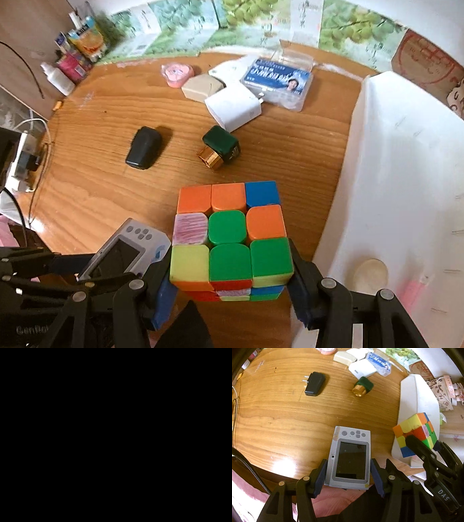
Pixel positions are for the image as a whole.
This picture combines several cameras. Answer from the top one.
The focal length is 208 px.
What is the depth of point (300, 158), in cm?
24.7
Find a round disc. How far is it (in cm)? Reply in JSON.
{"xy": [369, 272], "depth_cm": 18.9}
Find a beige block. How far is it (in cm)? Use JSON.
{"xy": [202, 87], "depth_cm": 27.0}
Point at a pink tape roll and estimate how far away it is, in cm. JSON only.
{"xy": [177, 74], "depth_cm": 29.7}
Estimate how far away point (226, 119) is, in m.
0.241
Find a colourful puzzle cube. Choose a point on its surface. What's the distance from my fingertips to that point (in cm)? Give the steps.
Where the fingertips would meet: pixel (235, 247), depth ~ 12.9 cm
Colourful puzzle cube: pixel (230, 238), depth ~ 9.3 cm
Ahead = object depth - fingertip depth = 9.3 - 12.9 = -3.6 cm
Right of the fingertips ~ -0.3 cm
Down from the fingertips ~ -1.5 cm
Total distance = sqrt(ahead**2 + right**2 + down**2) = sqrt((-3.6)**2 + (-0.3)**2 + (-1.5)**2) = 3.9 cm
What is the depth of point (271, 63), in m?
0.254
